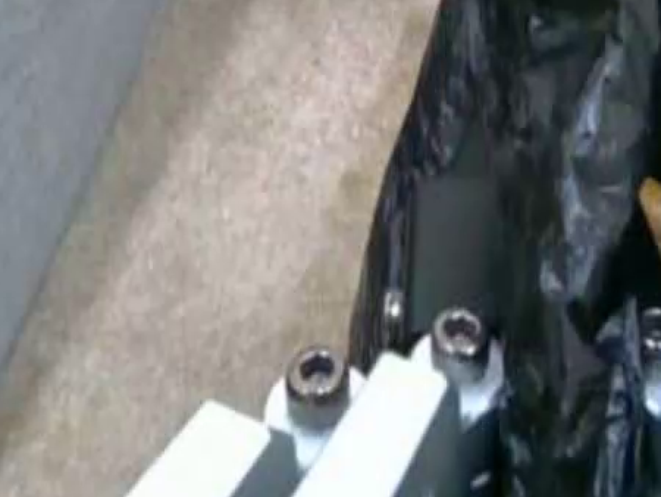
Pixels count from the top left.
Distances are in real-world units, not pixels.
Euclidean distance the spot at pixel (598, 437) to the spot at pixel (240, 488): 2 in
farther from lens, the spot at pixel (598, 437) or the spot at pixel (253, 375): the spot at pixel (253, 375)
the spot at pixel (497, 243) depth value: 4 in
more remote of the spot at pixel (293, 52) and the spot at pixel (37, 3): the spot at pixel (293, 52)
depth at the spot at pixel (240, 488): 3 in
